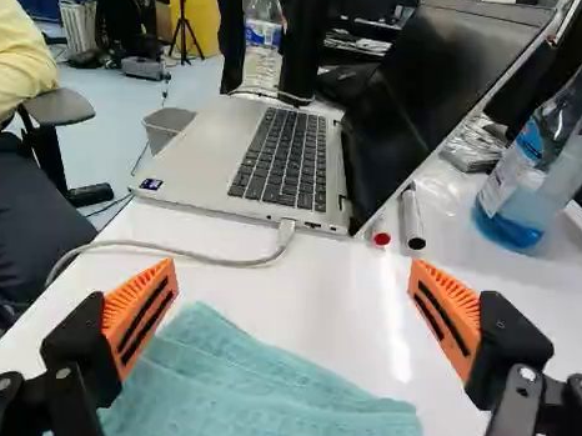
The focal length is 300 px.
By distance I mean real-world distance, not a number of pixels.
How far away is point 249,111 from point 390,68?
9.04 inches

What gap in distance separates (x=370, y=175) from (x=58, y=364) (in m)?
0.290

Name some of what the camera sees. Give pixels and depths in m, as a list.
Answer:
- white table (312,294): 0.242 m
- green towel (265,415): 0.164 m

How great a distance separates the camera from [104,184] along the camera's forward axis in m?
1.387

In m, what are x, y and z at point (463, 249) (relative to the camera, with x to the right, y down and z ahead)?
(0.183, 0.033, 0.320)

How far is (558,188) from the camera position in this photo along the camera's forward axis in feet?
0.945

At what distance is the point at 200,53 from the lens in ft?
11.835

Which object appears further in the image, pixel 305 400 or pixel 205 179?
pixel 205 179

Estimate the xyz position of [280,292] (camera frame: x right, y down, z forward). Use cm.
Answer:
(-0.8, 5.8, 23.7)

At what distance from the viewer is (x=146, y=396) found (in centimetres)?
15.9

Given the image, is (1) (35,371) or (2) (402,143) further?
(2) (402,143)

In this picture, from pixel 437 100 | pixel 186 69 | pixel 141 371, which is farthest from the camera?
pixel 186 69

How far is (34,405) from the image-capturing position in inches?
4.13

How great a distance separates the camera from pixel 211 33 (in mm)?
3605

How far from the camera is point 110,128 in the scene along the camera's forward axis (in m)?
1.917

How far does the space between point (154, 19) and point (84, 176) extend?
2133mm

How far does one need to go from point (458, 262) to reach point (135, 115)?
236.7 centimetres

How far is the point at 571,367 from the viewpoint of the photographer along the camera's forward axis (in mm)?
229
